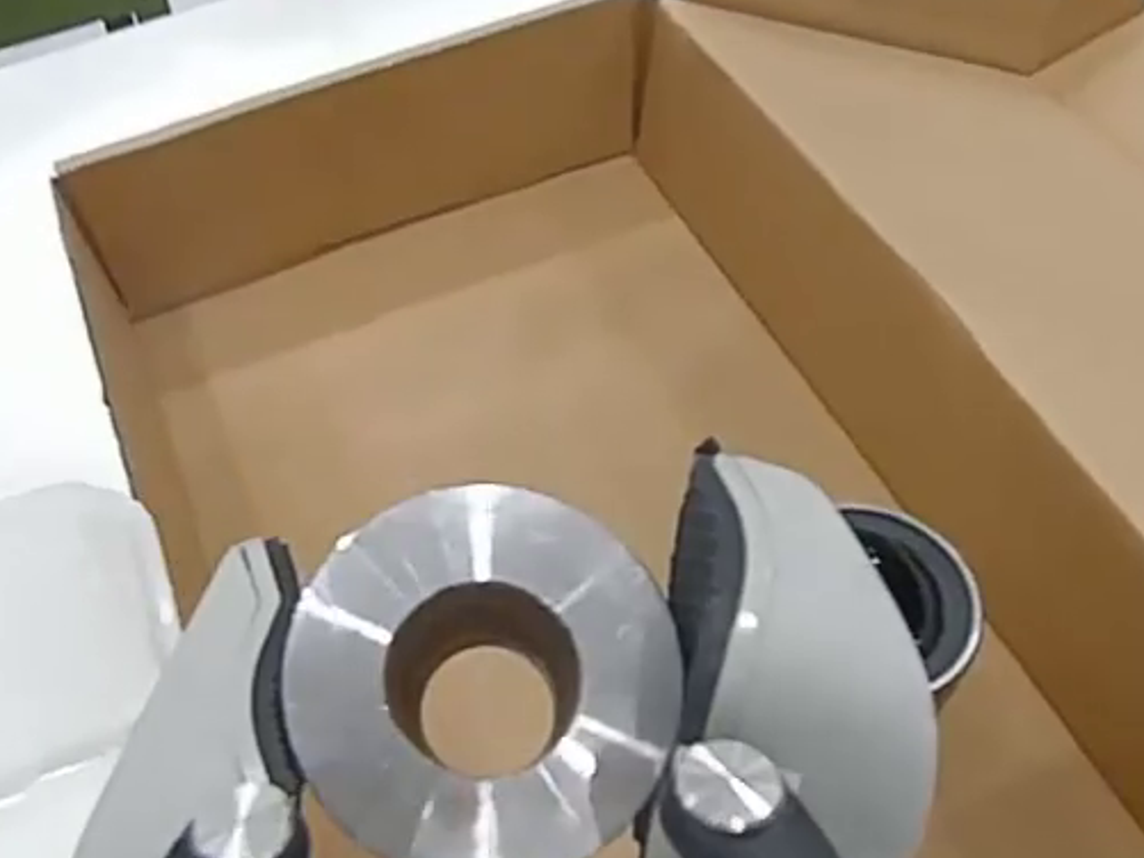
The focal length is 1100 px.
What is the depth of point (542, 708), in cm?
30.6
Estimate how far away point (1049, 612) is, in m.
0.284
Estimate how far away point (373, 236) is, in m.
0.414
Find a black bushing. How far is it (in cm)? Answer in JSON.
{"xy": [939, 583], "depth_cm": 23.9}
